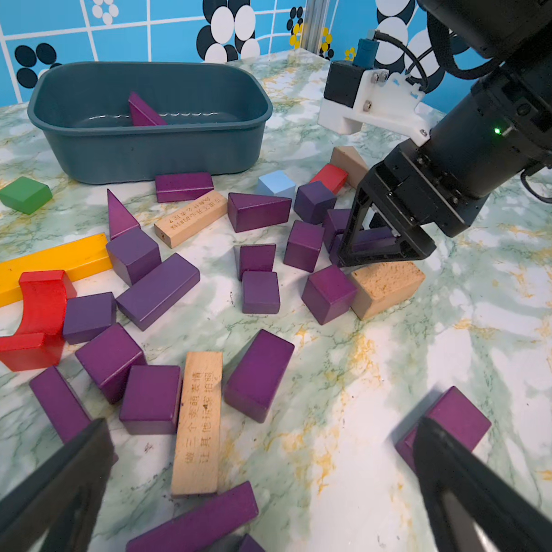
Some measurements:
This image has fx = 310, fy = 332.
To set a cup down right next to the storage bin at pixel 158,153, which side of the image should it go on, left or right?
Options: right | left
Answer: left
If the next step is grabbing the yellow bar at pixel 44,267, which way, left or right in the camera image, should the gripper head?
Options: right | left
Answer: left
